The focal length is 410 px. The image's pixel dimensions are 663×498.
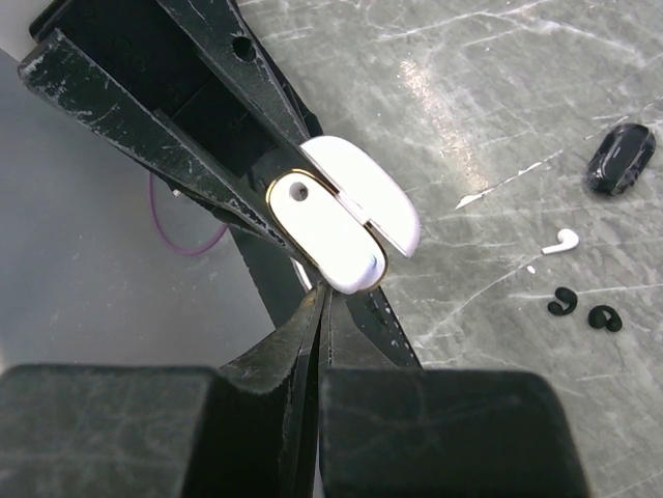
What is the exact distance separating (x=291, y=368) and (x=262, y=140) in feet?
0.501

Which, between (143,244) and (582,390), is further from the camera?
(143,244)

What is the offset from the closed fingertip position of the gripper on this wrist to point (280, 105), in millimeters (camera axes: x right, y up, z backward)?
(-17, 72, -5)

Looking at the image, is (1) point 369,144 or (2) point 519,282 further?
(1) point 369,144

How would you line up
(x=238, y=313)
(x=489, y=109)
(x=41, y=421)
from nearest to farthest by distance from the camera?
(x=41, y=421)
(x=489, y=109)
(x=238, y=313)

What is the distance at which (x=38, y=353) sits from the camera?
0.506 meters

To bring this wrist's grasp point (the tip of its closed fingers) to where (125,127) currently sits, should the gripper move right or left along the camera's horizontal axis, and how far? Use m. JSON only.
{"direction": "left", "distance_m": 0.072}

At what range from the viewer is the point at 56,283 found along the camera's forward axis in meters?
0.505

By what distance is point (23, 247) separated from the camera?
522 mm

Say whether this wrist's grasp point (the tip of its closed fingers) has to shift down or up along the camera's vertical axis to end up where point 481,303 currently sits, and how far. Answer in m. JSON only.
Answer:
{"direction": "down", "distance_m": 0.035}

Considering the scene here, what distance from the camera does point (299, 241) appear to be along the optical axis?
15.0cm

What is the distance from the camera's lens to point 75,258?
1.643 feet

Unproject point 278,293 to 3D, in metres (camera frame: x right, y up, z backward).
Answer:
(-0.064, -0.049, -0.432)

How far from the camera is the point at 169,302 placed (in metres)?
0.464

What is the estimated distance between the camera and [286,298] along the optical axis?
1.408 ft

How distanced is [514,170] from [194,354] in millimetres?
387

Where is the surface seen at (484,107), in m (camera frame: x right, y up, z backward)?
(0.143, 0.138, -0.400)

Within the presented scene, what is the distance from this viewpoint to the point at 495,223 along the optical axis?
0.391 m

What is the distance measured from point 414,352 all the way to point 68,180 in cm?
47.0

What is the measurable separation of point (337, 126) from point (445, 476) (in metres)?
0.431

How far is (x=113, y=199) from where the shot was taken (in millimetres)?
492

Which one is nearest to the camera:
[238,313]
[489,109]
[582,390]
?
[582,390]

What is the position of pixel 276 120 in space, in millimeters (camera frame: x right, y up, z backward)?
(-24, 48, -154)

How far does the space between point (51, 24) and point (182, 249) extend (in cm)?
34.5

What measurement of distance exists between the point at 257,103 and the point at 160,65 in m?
0.045

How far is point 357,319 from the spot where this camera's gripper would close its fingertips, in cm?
27.1

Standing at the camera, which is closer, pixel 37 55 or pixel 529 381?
pixel 529 381
